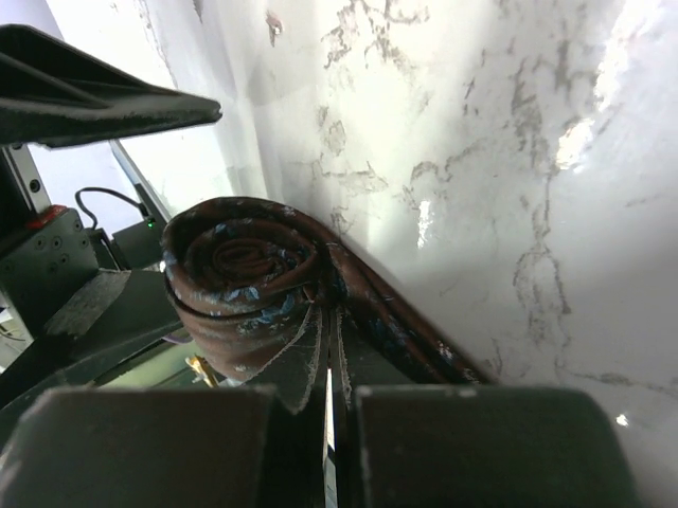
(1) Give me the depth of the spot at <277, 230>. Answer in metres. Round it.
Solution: 0.14 m
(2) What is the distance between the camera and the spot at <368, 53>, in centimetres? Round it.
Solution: 9 cm
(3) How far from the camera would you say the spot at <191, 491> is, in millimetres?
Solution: 29 mm
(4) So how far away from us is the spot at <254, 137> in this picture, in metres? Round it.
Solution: 0.16 m
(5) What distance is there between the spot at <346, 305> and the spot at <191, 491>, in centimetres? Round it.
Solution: 10 cm
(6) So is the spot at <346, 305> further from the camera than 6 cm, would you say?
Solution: yes
